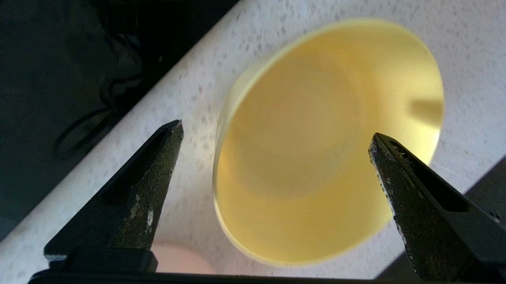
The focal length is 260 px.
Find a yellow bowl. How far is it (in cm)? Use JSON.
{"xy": [348, 85], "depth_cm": 16.9}
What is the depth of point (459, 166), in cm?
27.8
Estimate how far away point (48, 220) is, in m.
0.13
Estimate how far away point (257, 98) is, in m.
0.15
